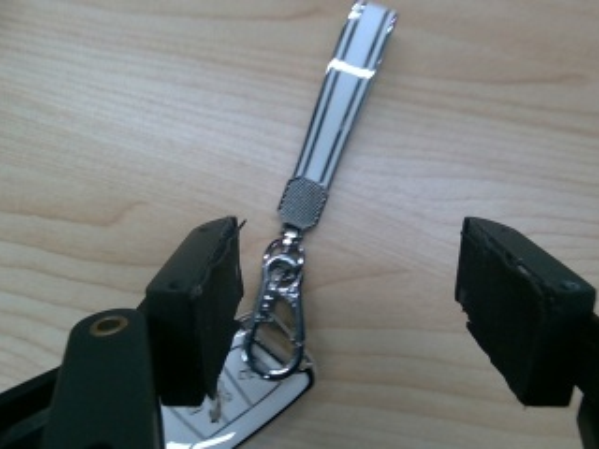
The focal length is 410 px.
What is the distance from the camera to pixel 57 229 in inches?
6.56

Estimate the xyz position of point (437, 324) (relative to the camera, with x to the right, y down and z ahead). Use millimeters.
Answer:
(54, 39, 157)

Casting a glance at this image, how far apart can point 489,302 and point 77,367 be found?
7.7 cm

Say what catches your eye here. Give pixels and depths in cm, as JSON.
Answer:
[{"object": "key fob", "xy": [240, 412], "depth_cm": 15.4}]

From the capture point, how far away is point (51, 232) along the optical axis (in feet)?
0.547

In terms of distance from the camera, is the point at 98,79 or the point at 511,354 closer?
the point at 511,354

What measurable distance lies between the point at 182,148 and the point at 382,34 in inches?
3.53

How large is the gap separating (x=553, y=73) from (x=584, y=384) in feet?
0.465

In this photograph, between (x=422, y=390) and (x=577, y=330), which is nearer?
(x=577, y=330)

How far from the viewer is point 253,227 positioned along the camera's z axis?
163 millimetres

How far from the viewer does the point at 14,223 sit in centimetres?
16.8

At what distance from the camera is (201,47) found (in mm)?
169

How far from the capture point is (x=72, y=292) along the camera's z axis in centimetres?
16.5

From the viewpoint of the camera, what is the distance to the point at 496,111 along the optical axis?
16.2cm

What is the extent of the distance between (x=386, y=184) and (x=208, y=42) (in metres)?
0.093

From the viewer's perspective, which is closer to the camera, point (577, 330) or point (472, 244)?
point (577, 330)

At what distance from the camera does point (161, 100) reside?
0.551 feet

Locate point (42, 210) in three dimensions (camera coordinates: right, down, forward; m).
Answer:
(-0.103, -0.006, 0.167)
